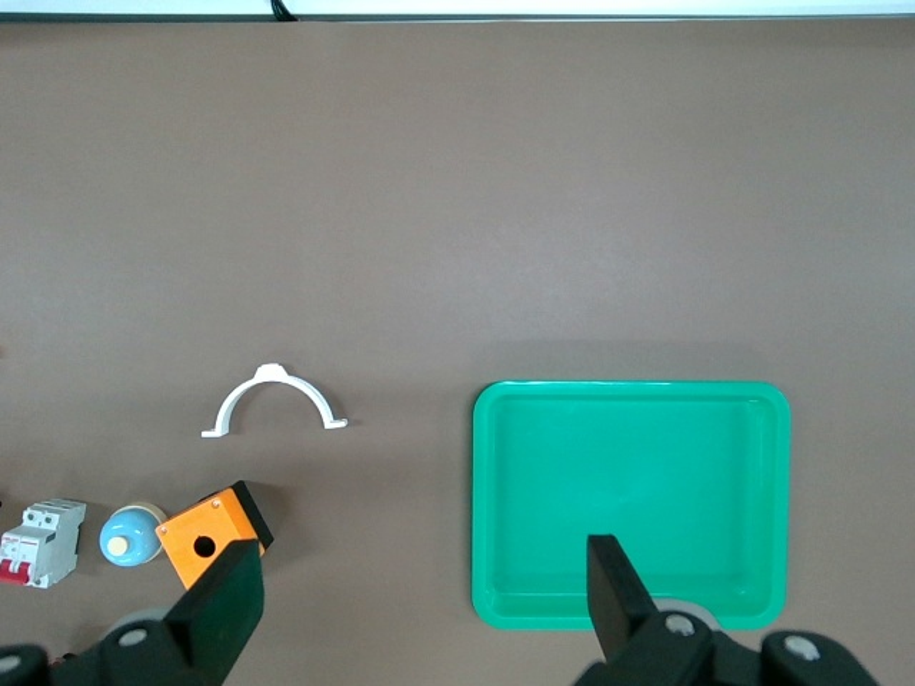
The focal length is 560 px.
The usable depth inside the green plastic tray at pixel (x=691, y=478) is 0.024 m.
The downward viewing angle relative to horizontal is 89 deg.
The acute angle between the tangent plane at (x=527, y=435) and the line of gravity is 90 deg.
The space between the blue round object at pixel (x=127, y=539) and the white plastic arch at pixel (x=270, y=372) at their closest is 0.096 m.
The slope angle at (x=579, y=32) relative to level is 0 deg.
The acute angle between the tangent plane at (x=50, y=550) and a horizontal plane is 88 deg.
